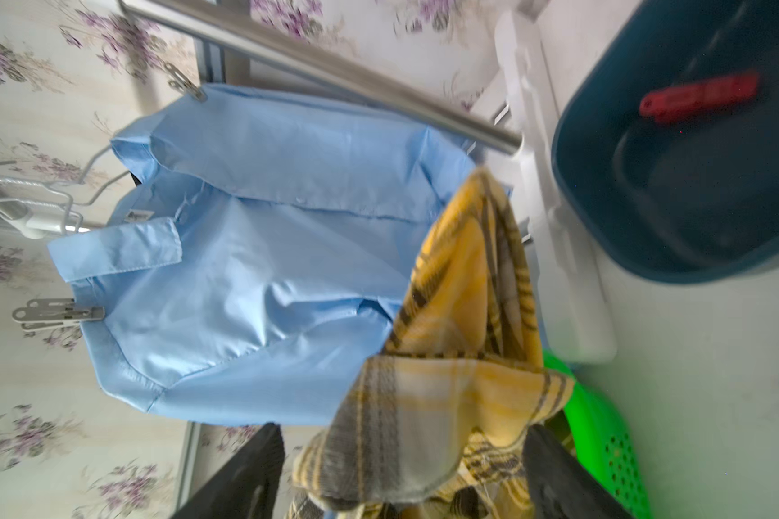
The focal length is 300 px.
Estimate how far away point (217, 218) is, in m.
0.359
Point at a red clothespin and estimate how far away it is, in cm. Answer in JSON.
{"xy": [673, 104], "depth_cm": 21.3}
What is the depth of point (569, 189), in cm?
22.9
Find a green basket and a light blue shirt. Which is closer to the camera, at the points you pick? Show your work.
Green basket: at (599, 428), depth: about 19.4 cm
Light blue shirt: at (295, 192), depth: about 41.1 cm
Depths: 19.4 < 41.1
Answer: green basket
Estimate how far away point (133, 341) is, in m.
0.291
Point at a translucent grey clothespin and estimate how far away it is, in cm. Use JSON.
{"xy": [43, 313], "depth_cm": 27.2}
